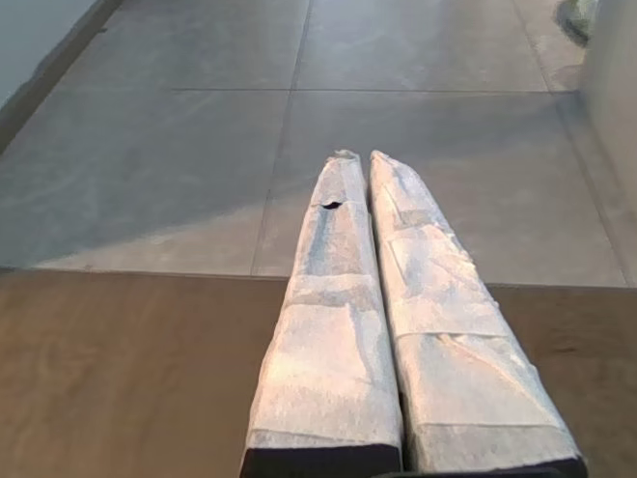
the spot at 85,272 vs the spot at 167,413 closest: the spot at 167,413
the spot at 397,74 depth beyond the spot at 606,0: 26 cm
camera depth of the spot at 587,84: 140 cm
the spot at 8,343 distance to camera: 95 cm
